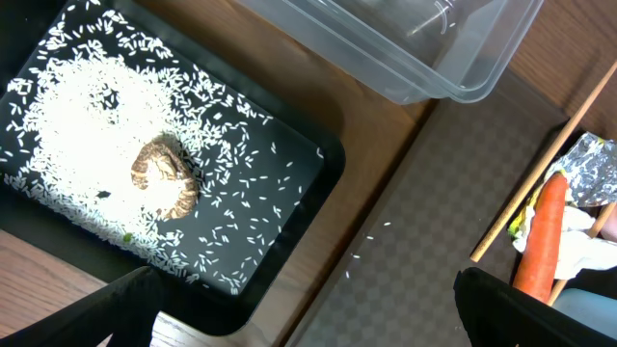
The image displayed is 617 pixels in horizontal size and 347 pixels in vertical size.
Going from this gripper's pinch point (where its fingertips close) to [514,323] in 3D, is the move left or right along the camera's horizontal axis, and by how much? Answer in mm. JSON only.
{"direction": "right", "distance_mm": 47}

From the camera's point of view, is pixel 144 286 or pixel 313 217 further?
pixel 313 217

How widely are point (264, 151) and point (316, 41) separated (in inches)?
4.02

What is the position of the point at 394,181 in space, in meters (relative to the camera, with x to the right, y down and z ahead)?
(0.080, 0.007, 0.298)

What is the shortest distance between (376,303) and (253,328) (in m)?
0.119

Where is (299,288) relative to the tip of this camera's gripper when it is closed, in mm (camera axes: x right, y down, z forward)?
(-10, 74, 199)

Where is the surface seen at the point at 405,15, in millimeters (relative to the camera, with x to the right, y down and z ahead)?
(88, -148, 291)

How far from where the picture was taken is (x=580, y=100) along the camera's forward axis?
32.8 centimetres

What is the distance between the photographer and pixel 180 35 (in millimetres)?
254

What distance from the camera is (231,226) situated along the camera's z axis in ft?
0.913

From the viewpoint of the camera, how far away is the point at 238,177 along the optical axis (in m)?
0.276

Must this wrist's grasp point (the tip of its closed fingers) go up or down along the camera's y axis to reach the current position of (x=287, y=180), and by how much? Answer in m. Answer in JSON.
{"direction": "up", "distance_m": 0.028}

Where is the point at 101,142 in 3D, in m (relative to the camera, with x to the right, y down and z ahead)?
(-0.174, -0.026, 0.258)

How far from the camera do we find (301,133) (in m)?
0.282

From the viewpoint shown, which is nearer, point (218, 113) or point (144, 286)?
point (144, 286)

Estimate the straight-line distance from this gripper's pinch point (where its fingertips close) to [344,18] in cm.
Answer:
16.0

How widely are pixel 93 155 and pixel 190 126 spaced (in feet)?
0.270

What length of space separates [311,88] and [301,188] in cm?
9.1

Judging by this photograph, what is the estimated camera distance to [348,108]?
11.43 inches

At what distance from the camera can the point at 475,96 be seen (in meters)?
0.202

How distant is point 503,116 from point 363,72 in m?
0.158

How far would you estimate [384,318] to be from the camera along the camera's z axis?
0.999ft

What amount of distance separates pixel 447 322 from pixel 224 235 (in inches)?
9.41

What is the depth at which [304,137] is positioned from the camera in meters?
0.283
